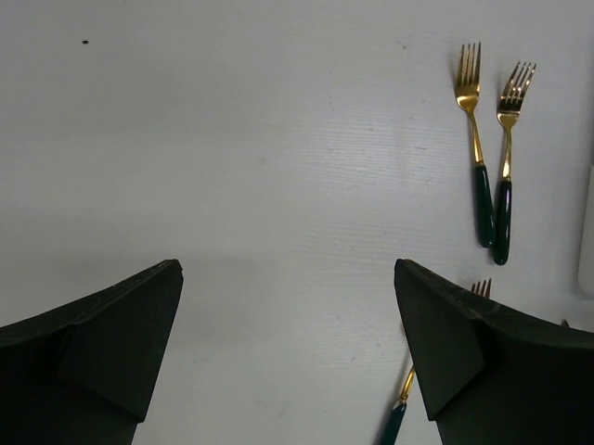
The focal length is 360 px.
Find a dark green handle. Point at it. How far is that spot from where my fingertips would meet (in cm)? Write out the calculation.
Where the fingertips would meet: pixel (285, 267), depth: about 14.9 cm
Dark green handle: pixel (504, 197), depth: about 35.2 cm
Ahead = object depth - fingertip depth = 35.2 - 14.9 = 20.3 cm
Right of the fingertips: about 20.6 cm
Down from the fingertips: about -4.6 cm
Total distance = sqrt(ahead^2 + right^2 + down^2) = sqrt(20.3^2 + 20.6^2 + (-4.6)^2) = 29.3 cm
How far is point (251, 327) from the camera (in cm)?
33.7
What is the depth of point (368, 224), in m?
0.34
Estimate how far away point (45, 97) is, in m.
0.30
